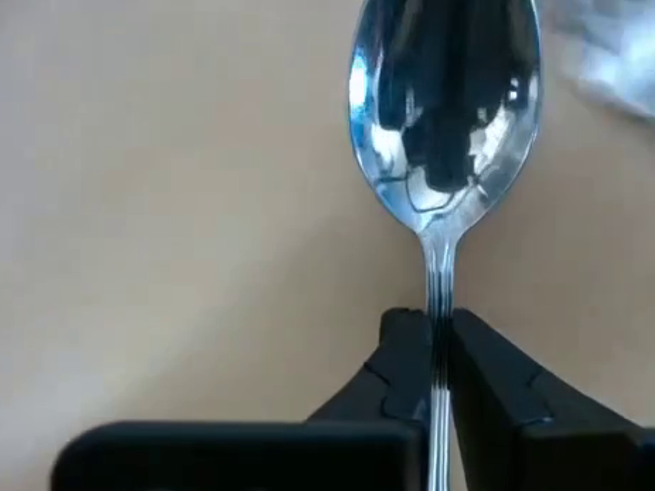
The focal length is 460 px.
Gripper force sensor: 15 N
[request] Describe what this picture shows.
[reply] A black gripper holds a shiny metal spoon by its handle above a plain tan surface.
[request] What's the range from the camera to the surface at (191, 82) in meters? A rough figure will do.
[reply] 0.12
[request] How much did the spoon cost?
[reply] Can't tell from the photo.
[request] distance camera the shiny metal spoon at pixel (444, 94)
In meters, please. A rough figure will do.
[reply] 0.09
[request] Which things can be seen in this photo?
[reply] A metal spoon, black gripper jaws, a tan surface and a blurry shiny object in the top right corner.
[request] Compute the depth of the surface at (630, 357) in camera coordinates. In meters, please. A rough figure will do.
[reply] 0.10
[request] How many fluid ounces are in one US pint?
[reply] 16 fluid ounces
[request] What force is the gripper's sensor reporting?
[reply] The sensor reports a force of 15 N.
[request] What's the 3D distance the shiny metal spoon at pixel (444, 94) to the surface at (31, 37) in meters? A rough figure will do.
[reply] 0.11
